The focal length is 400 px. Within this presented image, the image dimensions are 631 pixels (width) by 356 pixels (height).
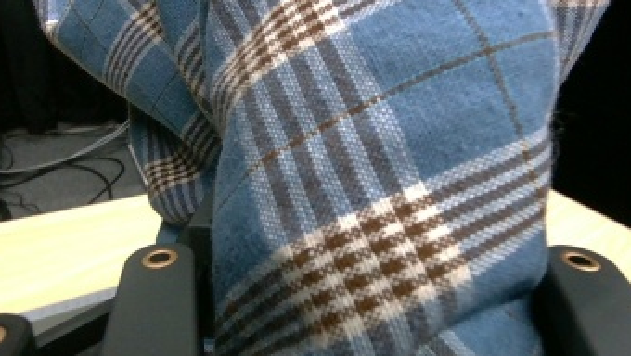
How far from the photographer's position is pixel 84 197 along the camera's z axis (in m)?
1.67

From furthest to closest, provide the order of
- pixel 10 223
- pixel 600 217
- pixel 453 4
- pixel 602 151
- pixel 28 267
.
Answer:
pixel 602 151, pixel 600 217, pixel 10 223, pixel 28 267, pixel 453 4

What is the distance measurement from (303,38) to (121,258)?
403 millimetres

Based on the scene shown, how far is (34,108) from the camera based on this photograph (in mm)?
1956

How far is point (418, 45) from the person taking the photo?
5.6 cm

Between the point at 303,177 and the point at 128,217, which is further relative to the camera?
the point at 128,217

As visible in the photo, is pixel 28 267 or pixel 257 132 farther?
pixel 28 267

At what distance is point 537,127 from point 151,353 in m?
0.06

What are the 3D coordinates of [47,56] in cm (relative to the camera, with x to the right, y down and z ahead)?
(-129.6, -58.7, 188.4)

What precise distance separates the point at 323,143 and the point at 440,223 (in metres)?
0.02

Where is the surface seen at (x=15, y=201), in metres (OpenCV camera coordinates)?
(-1.201, 0.093, 1.583)

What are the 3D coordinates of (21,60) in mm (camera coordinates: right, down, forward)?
(-1376, -551, 1821)

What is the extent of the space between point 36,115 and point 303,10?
7.845 feet

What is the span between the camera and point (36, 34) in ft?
5.93

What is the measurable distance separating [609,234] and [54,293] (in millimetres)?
667

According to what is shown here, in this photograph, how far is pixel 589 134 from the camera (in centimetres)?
130.7

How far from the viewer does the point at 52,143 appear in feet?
6.57

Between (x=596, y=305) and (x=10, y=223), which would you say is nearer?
(x=596, y=305)

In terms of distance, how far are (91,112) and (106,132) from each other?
132mm

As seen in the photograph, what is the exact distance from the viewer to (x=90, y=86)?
2068 millimetres

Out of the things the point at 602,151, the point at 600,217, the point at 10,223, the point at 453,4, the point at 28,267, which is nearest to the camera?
the point at 453,4

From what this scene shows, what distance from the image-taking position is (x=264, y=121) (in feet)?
0.20

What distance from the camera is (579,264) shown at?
75 millimetres
